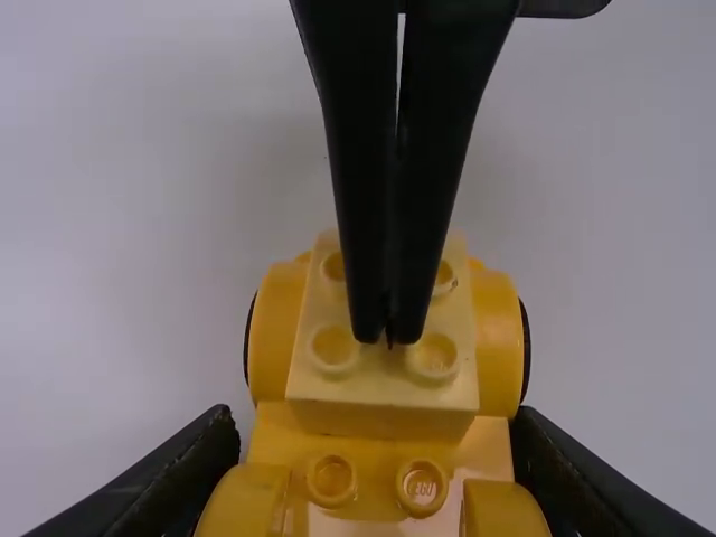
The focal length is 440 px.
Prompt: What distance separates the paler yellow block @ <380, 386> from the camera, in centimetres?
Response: 7.6

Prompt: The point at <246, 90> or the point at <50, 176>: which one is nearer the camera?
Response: point at <50, 176>

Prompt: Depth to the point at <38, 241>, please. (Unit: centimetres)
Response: 14.5

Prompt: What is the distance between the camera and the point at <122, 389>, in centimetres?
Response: 11.4

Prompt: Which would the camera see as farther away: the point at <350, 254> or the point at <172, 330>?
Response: point at <172, 330>

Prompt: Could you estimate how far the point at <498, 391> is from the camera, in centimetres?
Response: 9.0

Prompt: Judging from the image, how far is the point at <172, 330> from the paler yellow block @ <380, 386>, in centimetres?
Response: 7.5

